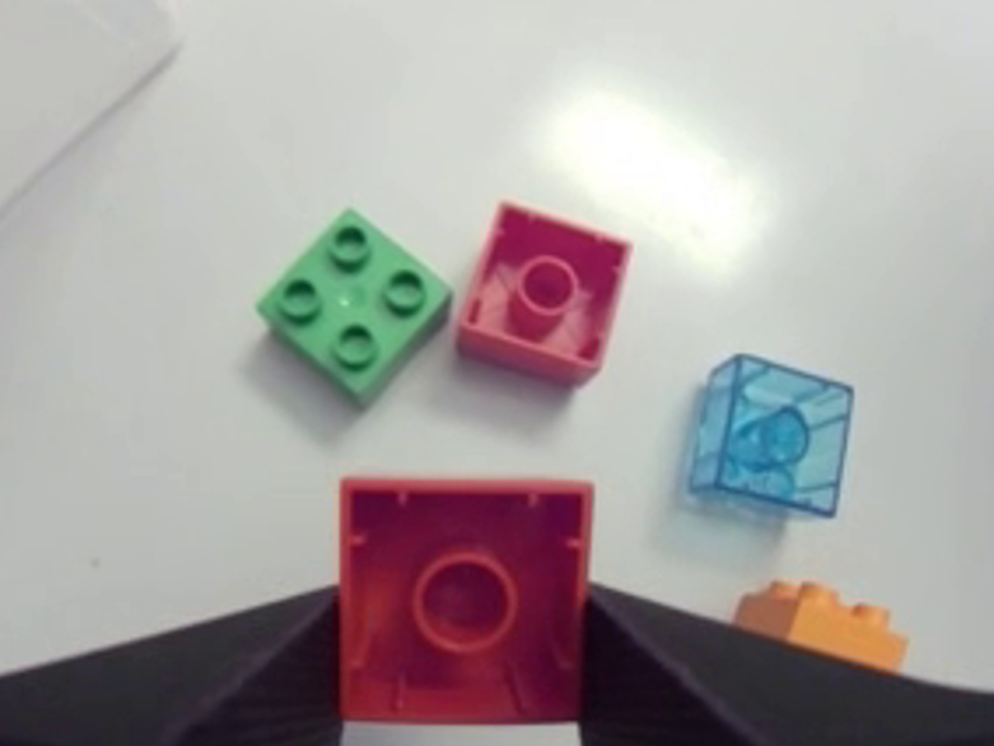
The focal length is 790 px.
Turning the camera which way, right or left, would succeed in moving the orange brick seen at column 820, row 625 toward the centre of the frame?
(A) left
(B) right
-> B
In a horizontally flipped copy of this photo, which side of the green brick seen at column 355, row 295 would the orange brick seen at column 820, row 625 be on: left or right?
(A) left
(B) right
-> A
